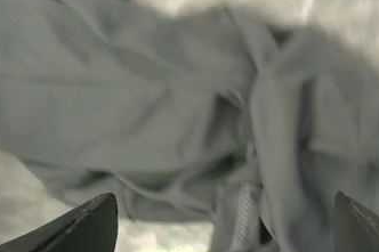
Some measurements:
Prompt: How far off are the gripper fingertips from the shirt @ (207, 118)? I need it in m. Return JSON.
Response: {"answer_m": 0.149}

